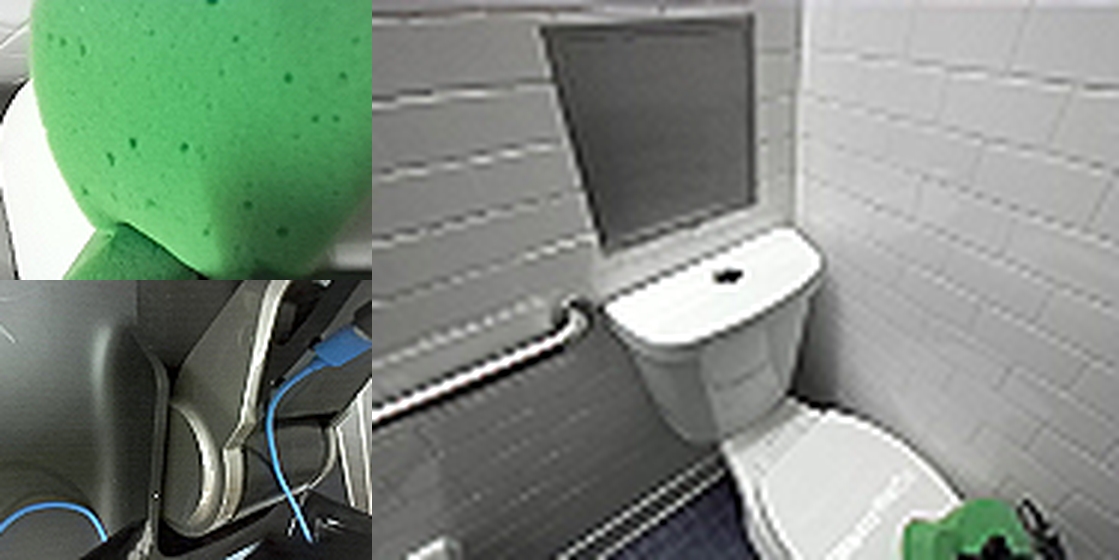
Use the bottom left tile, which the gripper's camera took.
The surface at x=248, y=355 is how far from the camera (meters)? 0.171 meters
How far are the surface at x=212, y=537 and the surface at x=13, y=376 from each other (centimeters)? 24.0 centimeters
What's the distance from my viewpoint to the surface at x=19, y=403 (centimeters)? 18.2 centimeters
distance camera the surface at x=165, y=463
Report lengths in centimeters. 22.3 centimeters
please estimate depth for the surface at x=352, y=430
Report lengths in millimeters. 1343 millimeters
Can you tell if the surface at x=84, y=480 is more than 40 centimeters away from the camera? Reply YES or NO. NO
